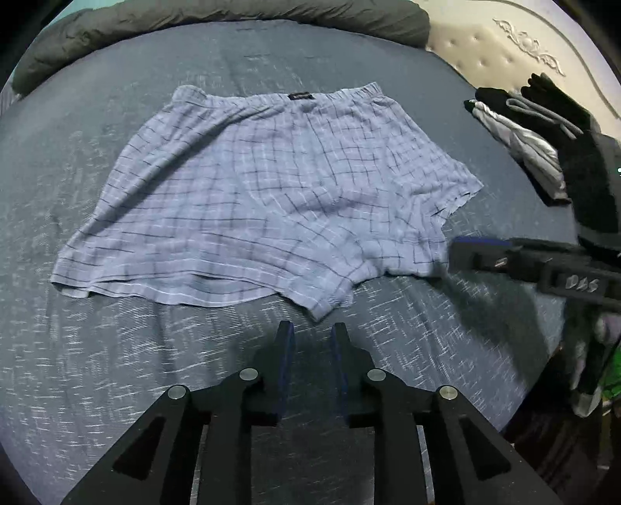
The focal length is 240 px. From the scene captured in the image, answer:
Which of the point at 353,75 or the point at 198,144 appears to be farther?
the point at 353,75

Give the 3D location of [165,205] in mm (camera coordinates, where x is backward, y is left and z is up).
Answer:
(-142, 101, 43)

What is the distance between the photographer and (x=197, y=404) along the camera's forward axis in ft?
0.21

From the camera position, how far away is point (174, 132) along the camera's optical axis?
0.17m

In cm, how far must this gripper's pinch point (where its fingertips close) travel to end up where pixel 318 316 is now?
1.0

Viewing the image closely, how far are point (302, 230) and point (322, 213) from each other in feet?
0.08

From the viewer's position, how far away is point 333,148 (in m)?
0.20

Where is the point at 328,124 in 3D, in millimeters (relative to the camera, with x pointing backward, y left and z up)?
(-218, -19, 146)

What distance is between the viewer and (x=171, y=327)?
11.5 cm

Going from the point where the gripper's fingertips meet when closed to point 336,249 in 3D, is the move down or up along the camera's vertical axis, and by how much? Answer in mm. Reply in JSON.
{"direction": "up", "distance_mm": 46}

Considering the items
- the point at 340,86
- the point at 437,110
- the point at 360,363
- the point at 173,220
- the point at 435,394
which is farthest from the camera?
the point at 437,110

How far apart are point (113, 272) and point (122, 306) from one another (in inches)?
0.94

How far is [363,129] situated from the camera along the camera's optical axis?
0.23m

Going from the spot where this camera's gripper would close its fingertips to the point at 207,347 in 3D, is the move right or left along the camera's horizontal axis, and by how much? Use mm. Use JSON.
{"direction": "left", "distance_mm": 55}

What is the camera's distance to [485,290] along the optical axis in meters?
0.18

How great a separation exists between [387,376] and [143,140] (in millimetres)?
247

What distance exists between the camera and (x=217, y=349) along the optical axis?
11.7cm

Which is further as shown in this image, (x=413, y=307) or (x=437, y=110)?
(x=437, y=110)

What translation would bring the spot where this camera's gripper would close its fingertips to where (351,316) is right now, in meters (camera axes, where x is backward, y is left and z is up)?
(-0.012, -0.025, 0.004)

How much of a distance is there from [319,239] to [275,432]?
0.12m

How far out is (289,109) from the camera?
0.678ft

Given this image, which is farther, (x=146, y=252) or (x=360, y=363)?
(x=146, y=252)

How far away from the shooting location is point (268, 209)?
0.16m

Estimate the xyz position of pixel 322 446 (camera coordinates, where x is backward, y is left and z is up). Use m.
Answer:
(-0.104, -0.007, -0.098)

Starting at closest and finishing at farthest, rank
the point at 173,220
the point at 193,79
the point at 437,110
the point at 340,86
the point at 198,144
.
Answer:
1. the point at 173,220
2. the point at 198,144
3. the point at 193,79
4. the point at 340,86
5. the point at 437,110

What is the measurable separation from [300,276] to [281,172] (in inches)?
3.32
